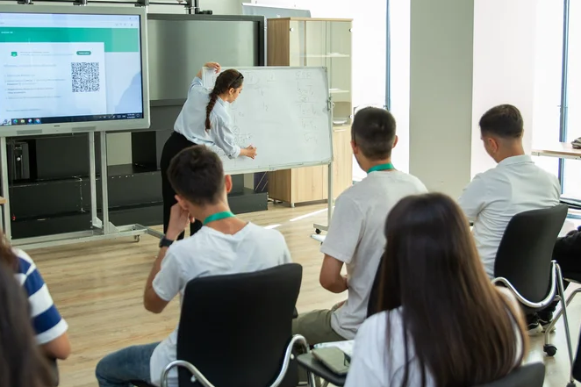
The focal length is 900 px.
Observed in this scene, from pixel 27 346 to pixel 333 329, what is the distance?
216 centimetres

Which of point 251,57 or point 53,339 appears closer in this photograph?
point 53,339

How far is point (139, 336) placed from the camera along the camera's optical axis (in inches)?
192

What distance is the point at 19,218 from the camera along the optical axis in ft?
24.7

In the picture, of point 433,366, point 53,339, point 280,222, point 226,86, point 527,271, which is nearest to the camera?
point 433,366

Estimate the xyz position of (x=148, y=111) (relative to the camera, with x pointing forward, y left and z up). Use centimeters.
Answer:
(737, 115, 67)

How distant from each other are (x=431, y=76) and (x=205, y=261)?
15.8 ft

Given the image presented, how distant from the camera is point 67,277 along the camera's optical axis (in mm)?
6187

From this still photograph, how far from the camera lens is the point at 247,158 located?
277 inches

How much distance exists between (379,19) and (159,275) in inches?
330

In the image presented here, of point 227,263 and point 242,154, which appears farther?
point 242,154

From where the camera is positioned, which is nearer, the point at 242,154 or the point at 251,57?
the point at 242,154

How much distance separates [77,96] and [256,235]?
4.40 metres

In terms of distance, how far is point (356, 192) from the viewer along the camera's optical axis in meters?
3.31

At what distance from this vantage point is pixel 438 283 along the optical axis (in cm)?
183

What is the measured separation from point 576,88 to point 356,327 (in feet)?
20.0

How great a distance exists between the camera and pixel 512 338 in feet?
6.17

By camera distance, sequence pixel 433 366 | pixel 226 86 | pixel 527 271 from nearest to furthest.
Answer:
pixel 433 366 → pixel 527 271 → pixel 226 86

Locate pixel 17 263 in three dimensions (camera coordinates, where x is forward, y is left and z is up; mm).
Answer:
(2531, 761, -197)

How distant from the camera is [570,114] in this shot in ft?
28.6

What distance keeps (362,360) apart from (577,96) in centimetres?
736

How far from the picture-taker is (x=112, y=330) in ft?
16.3

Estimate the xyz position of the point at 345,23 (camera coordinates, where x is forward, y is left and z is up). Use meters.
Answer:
(9.24, -0.56, 1.74)
